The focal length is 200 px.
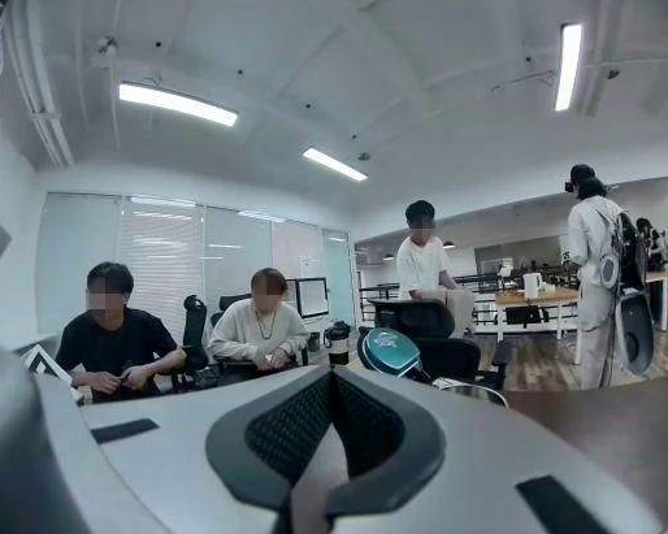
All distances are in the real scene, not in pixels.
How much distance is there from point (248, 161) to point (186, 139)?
1.087 m

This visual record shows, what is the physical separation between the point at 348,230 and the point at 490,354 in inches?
142.50

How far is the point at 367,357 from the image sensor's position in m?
0.221

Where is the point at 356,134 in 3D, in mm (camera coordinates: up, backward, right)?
(2287, -3010, 383)

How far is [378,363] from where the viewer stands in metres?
0.210

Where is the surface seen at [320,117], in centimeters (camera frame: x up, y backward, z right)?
(229.5, -260.1, -21.7)

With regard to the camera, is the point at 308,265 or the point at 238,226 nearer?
the point at 238,226

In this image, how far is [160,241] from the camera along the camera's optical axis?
2.067m

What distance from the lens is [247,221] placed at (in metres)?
2.909

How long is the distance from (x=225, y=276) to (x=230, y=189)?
139.2cm

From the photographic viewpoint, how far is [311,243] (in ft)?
12.111

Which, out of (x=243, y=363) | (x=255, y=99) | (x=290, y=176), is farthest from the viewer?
(x=290, y=176)

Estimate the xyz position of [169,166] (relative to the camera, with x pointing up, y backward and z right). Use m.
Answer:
(1.456, -2.189, -2.380)

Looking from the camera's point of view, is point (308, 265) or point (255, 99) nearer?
point (255, 99)

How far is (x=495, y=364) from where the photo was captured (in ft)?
2.249

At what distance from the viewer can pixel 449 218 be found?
3216 millimetres

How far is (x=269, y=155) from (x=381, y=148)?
2.055 m

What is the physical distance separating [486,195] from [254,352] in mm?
3887

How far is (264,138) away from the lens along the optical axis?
2.746m

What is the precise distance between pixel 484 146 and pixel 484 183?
75.7 cm

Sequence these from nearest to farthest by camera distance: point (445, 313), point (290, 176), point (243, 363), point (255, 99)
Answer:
point (445, 313) → point (243, 363) → point (255, 99) → point (290, 176)

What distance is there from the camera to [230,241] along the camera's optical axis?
2.687m

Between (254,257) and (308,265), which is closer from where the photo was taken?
(254,257)
